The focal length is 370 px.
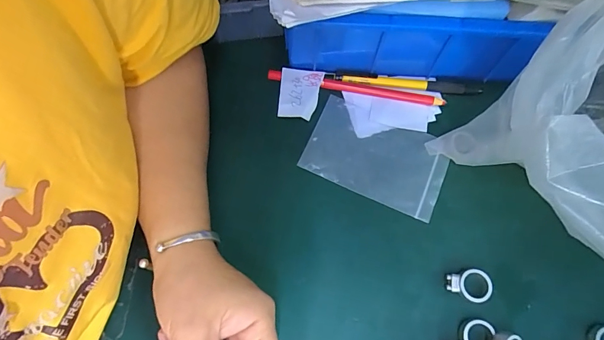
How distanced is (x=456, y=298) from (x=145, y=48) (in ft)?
0.974

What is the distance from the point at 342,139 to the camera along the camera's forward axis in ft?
1.131

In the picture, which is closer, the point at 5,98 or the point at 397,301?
the point at 5,98

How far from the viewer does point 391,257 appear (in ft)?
1.021

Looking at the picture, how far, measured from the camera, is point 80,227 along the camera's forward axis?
0.697ft

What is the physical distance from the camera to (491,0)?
0.885 feet

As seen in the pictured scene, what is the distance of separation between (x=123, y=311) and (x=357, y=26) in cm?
29.4

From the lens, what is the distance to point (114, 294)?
0.871ft

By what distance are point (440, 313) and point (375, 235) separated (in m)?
0.079

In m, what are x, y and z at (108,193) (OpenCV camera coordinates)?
(-0.121, 0.015, 0.229)

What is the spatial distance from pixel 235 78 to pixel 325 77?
0.088 m

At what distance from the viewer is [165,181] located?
0.874 ft

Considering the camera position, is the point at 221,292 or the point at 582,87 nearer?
the point at 582,87

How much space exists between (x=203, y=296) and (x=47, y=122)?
127mm

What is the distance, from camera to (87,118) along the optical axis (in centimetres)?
20.3

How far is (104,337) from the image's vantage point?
0.937 ft

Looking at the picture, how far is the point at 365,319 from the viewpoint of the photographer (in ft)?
0.961

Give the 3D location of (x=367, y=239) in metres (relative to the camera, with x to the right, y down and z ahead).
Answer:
(0.056, 0.059, 0.317)

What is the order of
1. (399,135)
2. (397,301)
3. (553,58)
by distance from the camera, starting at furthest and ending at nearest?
1. (399,135)
2. (397,301)
3. (553,58)

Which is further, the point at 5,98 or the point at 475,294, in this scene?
the point at 475,294

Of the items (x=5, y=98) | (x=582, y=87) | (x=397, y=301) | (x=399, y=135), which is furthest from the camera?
(x=399, y=135)

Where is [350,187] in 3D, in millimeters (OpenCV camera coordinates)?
(44, 16, 330)

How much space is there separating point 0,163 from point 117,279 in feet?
0.409
